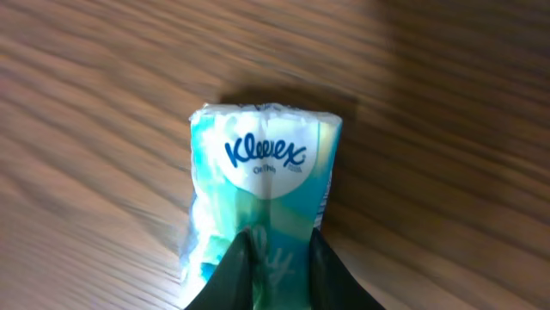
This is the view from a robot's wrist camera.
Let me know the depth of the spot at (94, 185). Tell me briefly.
Maybe 5.1 inches.
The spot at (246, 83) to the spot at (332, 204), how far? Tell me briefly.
approx 2.4 inches
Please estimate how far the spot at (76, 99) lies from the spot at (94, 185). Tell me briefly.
Looks like 1.6 inches.
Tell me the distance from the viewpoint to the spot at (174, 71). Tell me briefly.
4.8 inches.
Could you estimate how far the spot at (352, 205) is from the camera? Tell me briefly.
4.4 inches from the camera.
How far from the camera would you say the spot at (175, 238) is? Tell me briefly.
Approximately 4.8 inches.
